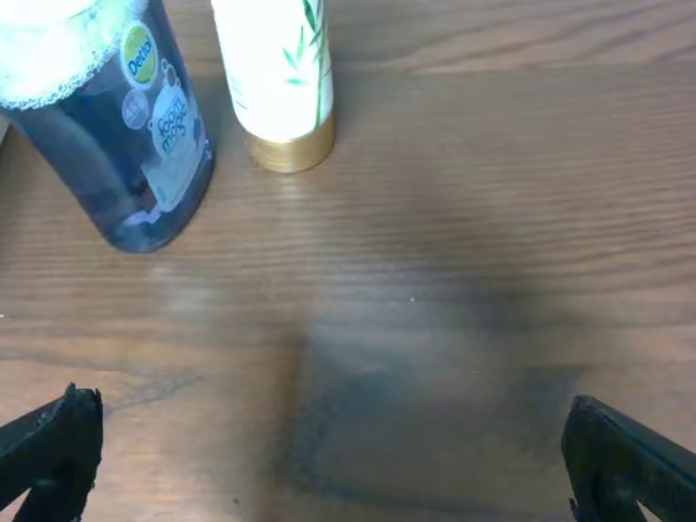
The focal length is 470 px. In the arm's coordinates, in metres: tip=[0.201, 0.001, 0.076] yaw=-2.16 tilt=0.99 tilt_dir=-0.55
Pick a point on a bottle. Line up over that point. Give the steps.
Bottle: pixel (79, 71)
Where the gripper would land: (347, 484)
Offset right in the picture ~ -0.081 m
Offset up in the picture ~ 0.109 m
Picture right, in the arm's axes = (cos(yaw), sin(yaw)) = (cos(-2.16), sin(-2.16)) = (-0.556, -0.831)
Picture up, in the arm's axes = (-sin(yaw), cos(yaw)) = (0.831, -0.556)
Move = offset right * picture right + offset up * picture up = -0.081 * (-0.556, -0.831) + 0.109 * (0.831, -0.556) = (0.136, 0.007) m
New position = tip + move = (0.201, 0.001) + (0.136, 0.007) = (0.337, 0.008) m
Length of the move = sqrt(0.136**2 + 0.007**2) = 0.136 m
Lined up before moving (within 0.02 m)? 0.136 >= 0.02, so no
